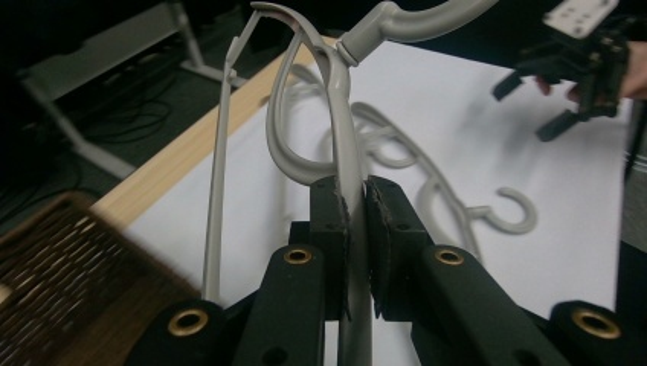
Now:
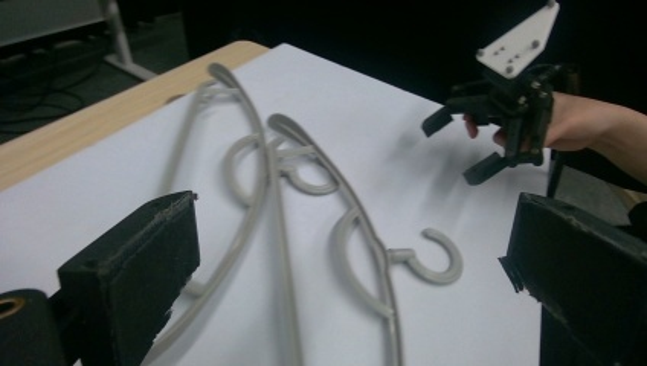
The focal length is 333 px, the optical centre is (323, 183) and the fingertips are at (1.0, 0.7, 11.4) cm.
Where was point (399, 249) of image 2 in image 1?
[477, 206]
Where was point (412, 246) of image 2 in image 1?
[489, 203]
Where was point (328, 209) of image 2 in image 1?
[411, 179]
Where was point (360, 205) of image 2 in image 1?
[439, 173]
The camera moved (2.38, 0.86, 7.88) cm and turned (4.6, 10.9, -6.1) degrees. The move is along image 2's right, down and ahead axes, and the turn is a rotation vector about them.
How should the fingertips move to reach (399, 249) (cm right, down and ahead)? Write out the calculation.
In image 1: (477, 206)
Lens distortion: small
With the camera's turn undone = (477, 206) rotated by (-4.6, -10.9, 6.1) degrees = (402, 243)
Shift in y = 243 - 249 = -6 px, too small to triangulate
Depth by eye ~ 33.4 cm
Right of the camera = (x - centre x) * depth / focal length = (399 - 323) * 33.4 / 333 = 7.6 cm
Down from the camera = (y - centre y) * depth / focal length = (249 - 183) * 33.4 / 333 = 6.6 cm
From the fingertips = (right, down, depth) - fingertips = (7.6, 6.6, 33.4) - (1.0, 0.7, 11.4) = (6.6, 5.9, 22.0) cm
Between the fingers? no
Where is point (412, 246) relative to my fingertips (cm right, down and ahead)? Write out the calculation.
In image 1: (489, 203)
Lens distortion: small
With the camera's turn undone = (489, 203) rotated by (-4.6, -10.9, 6.1) degrees = (413, 241)
Shift in y = 241 - 246 = -5 px, too small to triangulate
Depth by eye ~ 35.1 cm
Right of the camera = (x - centre x) * depth / focal length = (412 - 323) * 35.1 / 333 = 9.4 cm
Down from the camera = (y - centre y) * depth / focal length = (246 - 183) * 35.1 / 333 = 6.6 cm
From the fingertips = (right, down, depth) - fingertips = (9.4, 6.6, 35.1) - (1.0, 0.7, 11.4) = (8.4, 5.9, 23.7) cm
Between the fingers? no
